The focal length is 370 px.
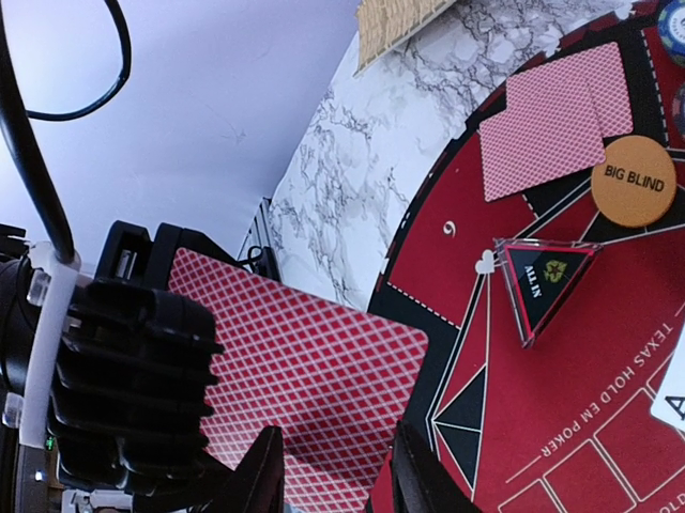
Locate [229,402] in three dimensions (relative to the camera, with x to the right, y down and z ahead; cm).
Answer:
(-3.2, 4.5, 10.4)

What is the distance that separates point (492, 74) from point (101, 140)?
55.7cm

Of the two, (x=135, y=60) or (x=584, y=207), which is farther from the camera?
(x=135, y=60)

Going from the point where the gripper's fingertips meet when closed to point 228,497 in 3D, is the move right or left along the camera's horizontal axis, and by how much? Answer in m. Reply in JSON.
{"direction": "left", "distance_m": 0.022}

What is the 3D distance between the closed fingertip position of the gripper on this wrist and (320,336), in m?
0.030

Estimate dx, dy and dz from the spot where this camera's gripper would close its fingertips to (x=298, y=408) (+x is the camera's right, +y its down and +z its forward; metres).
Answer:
(-0.011, -0.009, 0.003)

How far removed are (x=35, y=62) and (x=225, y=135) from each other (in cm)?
33.6

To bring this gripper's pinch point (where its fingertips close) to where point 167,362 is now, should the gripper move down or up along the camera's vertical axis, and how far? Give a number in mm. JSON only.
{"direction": "up", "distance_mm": 36}

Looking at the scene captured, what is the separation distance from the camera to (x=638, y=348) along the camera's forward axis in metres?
0.128

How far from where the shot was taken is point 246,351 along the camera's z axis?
0.342 feet

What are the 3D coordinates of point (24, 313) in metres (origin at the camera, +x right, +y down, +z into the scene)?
(-0.113, 0.022, 0.101)

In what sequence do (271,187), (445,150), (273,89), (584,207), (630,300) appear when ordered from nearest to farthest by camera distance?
(630,300) < (584,207) < (445,150) < (273,89) < (271,187)

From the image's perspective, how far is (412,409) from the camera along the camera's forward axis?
0.250 meters

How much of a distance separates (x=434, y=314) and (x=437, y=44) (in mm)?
249

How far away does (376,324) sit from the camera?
0.094 meters

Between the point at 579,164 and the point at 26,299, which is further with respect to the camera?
the point at 579,164

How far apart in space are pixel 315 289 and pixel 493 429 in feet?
0.875

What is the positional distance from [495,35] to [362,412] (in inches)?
11.38

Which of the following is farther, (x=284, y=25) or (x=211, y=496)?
(x=284, y=25)

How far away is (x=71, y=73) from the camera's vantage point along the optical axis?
40.3 centimetres

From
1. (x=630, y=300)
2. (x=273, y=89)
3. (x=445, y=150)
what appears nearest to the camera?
(x=630, y=300)

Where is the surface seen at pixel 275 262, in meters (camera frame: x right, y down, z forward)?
(-0.087, 0.013, 0.549)

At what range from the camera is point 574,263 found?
165 millimetres

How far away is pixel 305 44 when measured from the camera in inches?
19.06

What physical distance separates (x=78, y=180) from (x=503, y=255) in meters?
0.642

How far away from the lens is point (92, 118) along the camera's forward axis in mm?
463

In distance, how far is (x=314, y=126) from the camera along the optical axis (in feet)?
1.702
